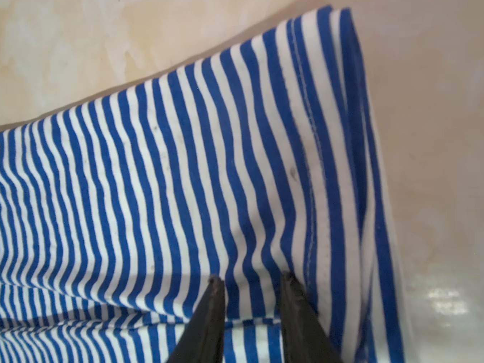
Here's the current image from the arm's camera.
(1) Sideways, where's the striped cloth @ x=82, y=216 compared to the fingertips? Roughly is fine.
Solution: 9 cm to the left
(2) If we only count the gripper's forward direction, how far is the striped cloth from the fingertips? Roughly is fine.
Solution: 4 cm
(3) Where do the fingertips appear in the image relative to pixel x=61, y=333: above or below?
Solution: above
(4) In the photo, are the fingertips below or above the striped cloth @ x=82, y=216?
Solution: below
